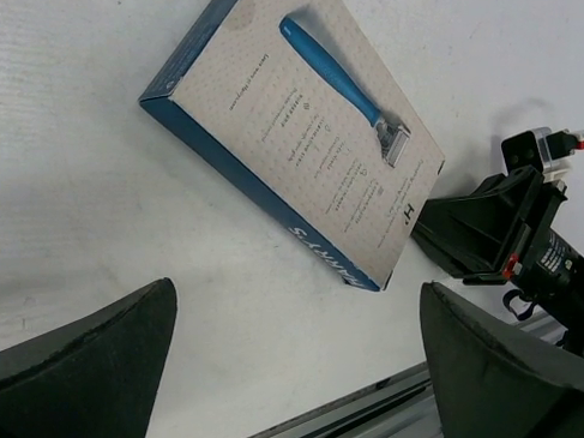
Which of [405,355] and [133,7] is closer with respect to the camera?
[133,7]

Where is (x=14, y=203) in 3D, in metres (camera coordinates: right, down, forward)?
(-0.115, -0.006, 0.201)

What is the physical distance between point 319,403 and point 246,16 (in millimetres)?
257

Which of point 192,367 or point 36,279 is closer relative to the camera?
point 36,279

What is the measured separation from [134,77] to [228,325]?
143 millimetres

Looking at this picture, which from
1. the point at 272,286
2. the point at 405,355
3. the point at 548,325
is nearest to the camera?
the point at 272,286

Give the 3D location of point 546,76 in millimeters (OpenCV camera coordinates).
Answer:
(286, -161, 518)

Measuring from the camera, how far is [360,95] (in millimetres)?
279

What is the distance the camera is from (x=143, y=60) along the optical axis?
22.9 cm

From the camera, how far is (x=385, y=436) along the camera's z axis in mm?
392

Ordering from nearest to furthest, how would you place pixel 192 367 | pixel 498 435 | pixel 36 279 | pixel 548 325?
pixel 498 435 → pixel 36 279 → pixel 192 367 → pixel 548 325

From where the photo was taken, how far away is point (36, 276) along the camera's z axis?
0.21 meters

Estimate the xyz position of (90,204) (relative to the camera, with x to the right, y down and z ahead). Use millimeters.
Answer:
(-92, -6, 221)

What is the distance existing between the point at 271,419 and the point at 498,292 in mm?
313

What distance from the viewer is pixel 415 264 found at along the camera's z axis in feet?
1.29

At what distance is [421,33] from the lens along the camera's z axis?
0.36 meters

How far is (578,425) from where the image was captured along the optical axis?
5.9cm

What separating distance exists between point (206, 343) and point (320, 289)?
9.0cm

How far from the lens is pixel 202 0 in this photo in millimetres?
245

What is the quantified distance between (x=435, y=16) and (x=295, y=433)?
1.096 feet

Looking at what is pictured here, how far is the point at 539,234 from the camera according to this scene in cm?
34.6

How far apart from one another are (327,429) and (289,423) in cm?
4.1

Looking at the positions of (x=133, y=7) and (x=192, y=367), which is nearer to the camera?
(x=133, y=7)
